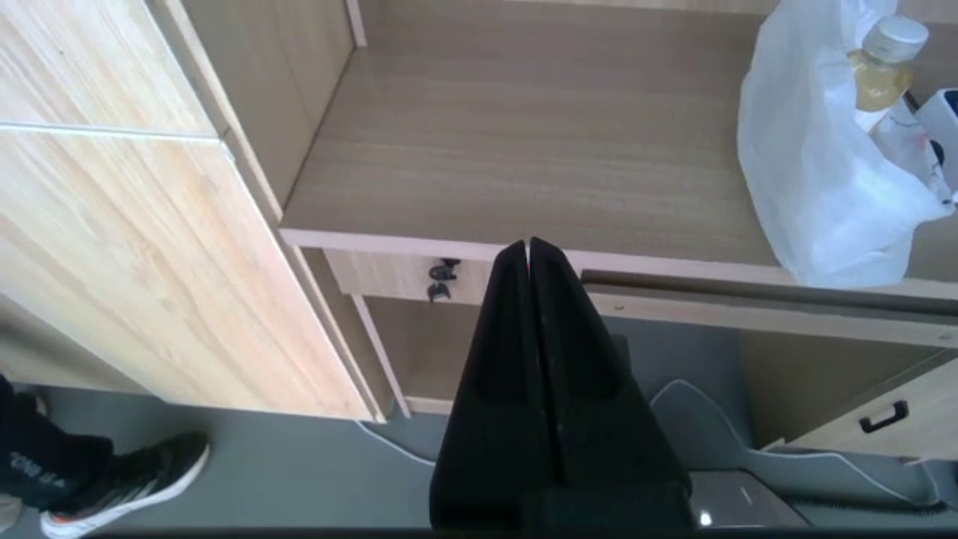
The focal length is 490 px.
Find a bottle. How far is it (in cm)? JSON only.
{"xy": [895, 38], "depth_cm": 39.9}
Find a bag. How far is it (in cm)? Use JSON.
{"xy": [843, 201], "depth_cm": 40.1}
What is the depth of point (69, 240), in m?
0.569
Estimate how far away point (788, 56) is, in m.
0.504
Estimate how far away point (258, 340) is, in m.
0.757
